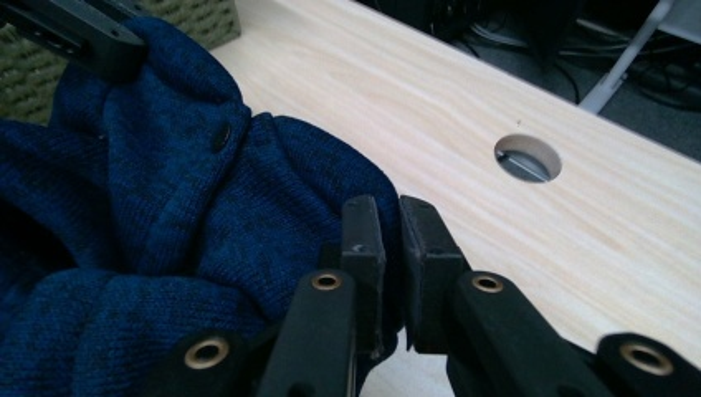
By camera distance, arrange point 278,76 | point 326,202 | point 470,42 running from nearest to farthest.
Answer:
point 326,202
point 278,76
point 470,42

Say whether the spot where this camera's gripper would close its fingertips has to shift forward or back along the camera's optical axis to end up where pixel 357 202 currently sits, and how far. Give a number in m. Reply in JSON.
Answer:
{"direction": "back", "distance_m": 0.018}

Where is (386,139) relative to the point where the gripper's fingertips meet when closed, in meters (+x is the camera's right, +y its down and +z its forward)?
(0.020, -0.052, 0.171)

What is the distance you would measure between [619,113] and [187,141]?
1.78 metres

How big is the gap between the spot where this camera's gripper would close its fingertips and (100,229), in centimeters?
9.2

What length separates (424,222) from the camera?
0.286 feet

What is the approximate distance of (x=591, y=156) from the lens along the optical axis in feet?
0.92

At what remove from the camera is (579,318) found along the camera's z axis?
0.665 feet

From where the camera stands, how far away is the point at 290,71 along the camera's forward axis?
1.095 ft

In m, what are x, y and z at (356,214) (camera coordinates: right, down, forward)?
(0.002, 0.004, 0.088)

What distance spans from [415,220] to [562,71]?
1855 mm

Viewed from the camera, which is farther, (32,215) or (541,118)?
(541,118)

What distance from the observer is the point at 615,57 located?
1641 millimetres

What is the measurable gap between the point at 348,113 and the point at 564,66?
171.0cm

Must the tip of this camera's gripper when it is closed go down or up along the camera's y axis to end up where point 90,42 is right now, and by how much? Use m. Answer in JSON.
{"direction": "up", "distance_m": 0.062}

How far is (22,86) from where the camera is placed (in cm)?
26.2

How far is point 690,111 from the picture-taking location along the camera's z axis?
1.45 meters

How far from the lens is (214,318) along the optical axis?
8.6 centimetres

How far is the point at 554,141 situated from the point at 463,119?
7.4 cm

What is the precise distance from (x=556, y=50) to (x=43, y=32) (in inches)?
59.36

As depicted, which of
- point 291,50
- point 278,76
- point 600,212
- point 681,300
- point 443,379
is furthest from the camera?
point 291,50

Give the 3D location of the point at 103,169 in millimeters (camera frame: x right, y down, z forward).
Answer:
(-91, -11, 131)

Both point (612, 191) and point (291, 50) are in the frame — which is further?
point (291, 50)

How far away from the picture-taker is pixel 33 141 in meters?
0.12

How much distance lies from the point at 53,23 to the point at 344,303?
0.14m

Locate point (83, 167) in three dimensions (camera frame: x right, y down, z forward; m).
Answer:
(-0.095, -0.011, 0.128)

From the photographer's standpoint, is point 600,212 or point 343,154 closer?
point 343,154
